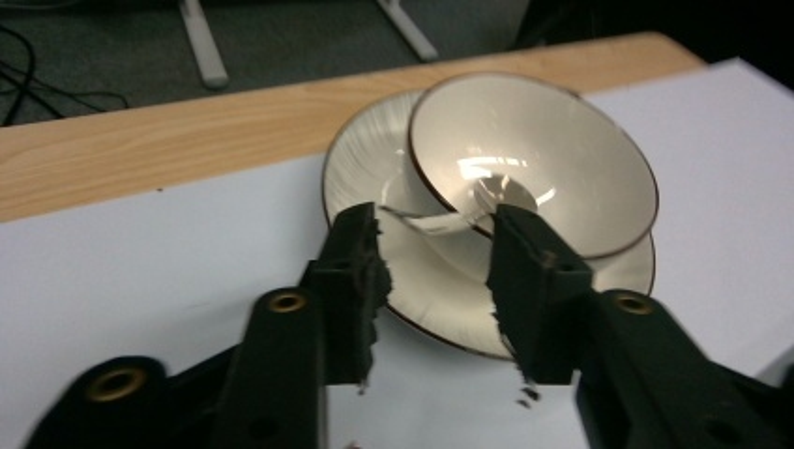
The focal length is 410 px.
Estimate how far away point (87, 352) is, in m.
0.167
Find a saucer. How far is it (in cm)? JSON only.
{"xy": [439, 300], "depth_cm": 19.3}
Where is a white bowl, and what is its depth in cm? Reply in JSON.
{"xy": [500, 124], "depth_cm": 21.7}
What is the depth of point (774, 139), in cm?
37.4
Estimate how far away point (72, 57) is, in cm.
120.2
